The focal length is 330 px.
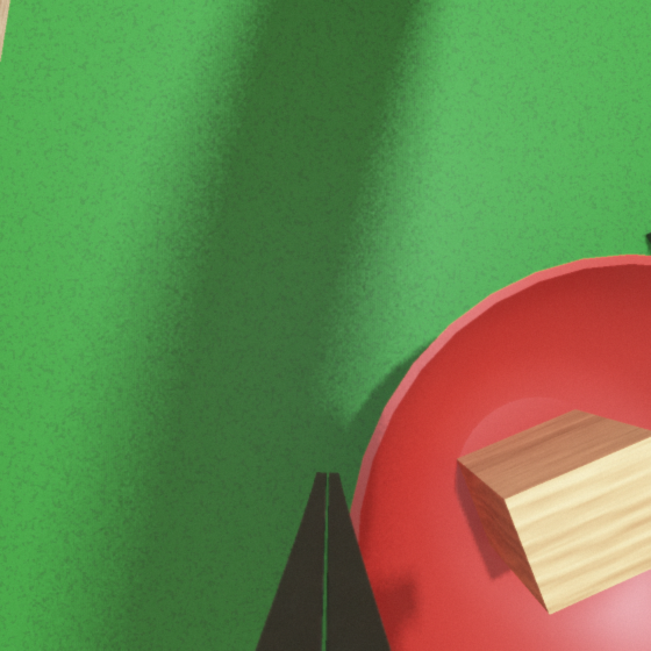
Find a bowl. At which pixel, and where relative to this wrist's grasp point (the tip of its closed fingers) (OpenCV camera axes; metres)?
(480, 403), offset (0.069, -0.017, 0.040)

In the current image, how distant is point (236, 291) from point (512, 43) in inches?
6.93

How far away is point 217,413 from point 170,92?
146mm

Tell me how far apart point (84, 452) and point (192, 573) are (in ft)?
0.23

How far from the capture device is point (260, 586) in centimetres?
14.5

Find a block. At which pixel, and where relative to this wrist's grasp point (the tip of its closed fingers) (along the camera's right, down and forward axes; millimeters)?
(566, 505), offset (81, 9, 4)

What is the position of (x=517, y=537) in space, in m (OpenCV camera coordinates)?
(0.065, 0.072, 0.112)

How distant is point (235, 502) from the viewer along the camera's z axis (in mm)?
146

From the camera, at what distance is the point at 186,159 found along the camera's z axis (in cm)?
14.9

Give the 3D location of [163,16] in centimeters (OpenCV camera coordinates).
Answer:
(-7.4, -14.1, 15.0)

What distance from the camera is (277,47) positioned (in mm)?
152

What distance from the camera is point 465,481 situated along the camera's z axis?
0.15 metres

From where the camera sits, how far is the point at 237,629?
0.474 ft

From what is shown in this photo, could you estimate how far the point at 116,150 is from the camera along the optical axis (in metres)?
0.15

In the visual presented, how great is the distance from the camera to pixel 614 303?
0.406 ft

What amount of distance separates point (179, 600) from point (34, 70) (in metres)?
0.24
